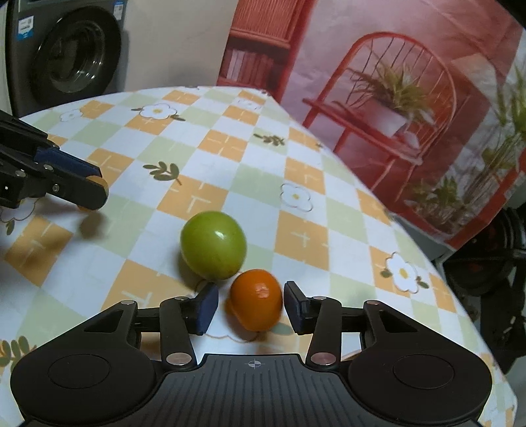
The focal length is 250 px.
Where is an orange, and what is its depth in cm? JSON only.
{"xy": [257, 299], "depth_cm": 14.3}
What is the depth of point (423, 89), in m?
0.50
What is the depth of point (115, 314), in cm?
7.8
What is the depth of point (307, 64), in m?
0.56
